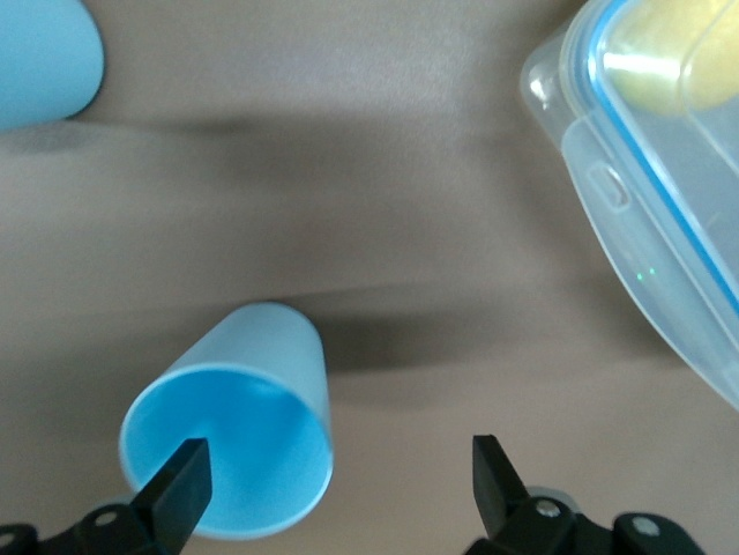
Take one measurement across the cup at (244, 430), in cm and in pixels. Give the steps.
Actual span ≈ 7.6 cm
Edges: (180, 359), (313, 506)
Span in pixels = √((313 − 180)² + (506 − 359)²) = 198 px
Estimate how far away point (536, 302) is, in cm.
23.7
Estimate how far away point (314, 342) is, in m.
0.225
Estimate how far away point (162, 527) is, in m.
0.115
